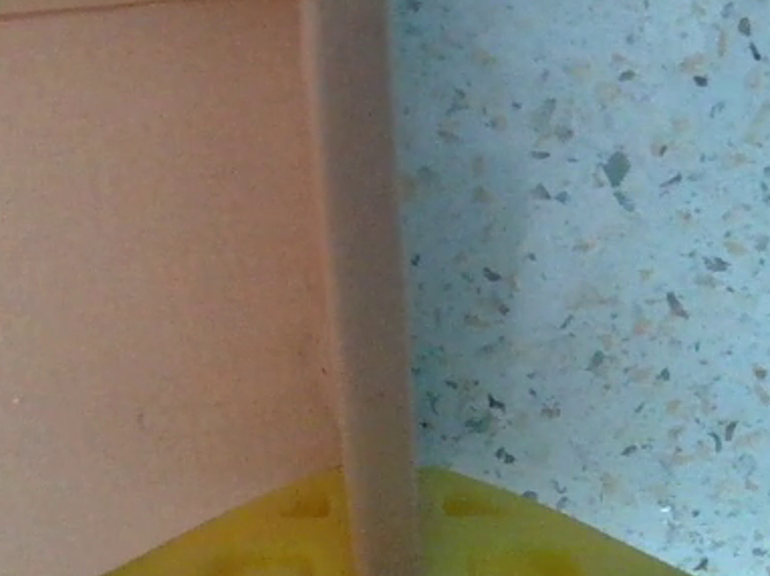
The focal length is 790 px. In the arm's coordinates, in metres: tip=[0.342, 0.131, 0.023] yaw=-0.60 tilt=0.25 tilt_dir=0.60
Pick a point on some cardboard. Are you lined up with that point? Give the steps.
Cardboard: at (65, 218)
Spot straight below the gripper: (381, 450)
Gap right in the picture ≈ -0.038 m
Gap up in the picture ≈ 0.034 m
Picture right, in the arm's axes = (cos(yaw), sin(yaw)) = (cos(-0.60), sin(-0.60)) = (0.825, -0.565)
Picture up, in the arm's axes = (-sin(yaw), cos(yaw)) = (0.565, 0.825)
Move = gap right · picture right + gap up · picture up = -0.038 · (0.825, -0.565) + 0.034 · (0.565, 0.825) = (-0.012, 0.050) m
Goal = tip + move = (0.342, 0.131) + (-0.012, 0.050) = (0.330, 0.181) m
Length of the move = √((-0.012)² + 0.050²) = 0.051 m
Lined up (within 0.02 m)? 0.051 ≥ 0.02, so no
